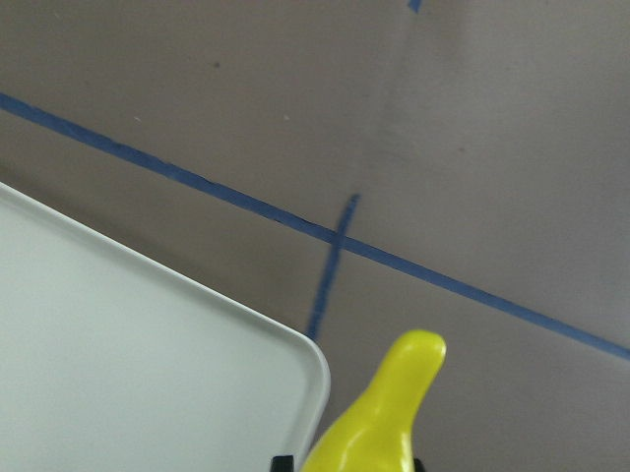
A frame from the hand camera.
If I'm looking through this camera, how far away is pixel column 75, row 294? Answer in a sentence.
Along the camera's viewing axis, pixel column 75, row 294 is 11.5 inches out.

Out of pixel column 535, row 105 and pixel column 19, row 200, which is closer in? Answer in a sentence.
Of pixel column 535, row 105 and pixel column 19, row 200, nearest the camera position is pixel column 19, row 200.

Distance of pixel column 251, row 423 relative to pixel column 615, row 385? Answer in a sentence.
Pixel column 615, row 385 and pixel column 251, row 423 are 12.9 inches apart.

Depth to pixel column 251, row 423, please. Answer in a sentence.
The distance between the lens and pixel column 251, row 423 is 12.4 inches.

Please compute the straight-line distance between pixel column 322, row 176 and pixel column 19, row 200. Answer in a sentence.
The estimated distance from pixel column 19, row 200 to pixel column 322, row 176 is 7.9 inches.

